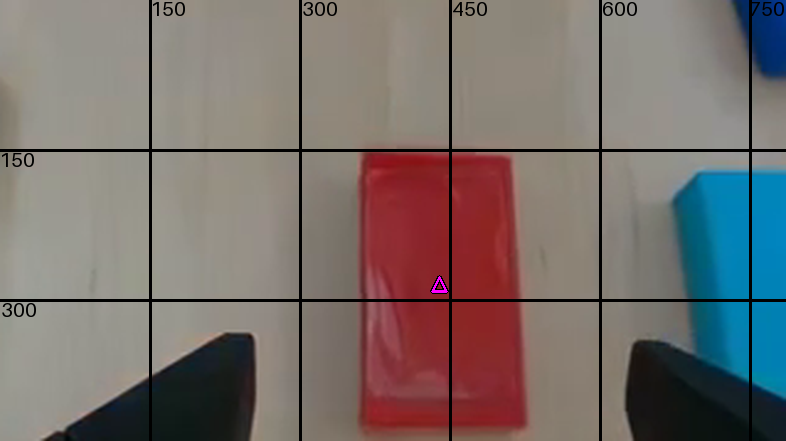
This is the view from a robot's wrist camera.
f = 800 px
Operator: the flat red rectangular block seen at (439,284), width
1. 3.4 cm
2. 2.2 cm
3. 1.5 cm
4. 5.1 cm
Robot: 1
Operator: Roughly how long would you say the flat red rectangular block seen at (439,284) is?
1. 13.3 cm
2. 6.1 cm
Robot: 2
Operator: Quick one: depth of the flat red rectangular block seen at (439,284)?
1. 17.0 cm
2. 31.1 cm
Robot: 1
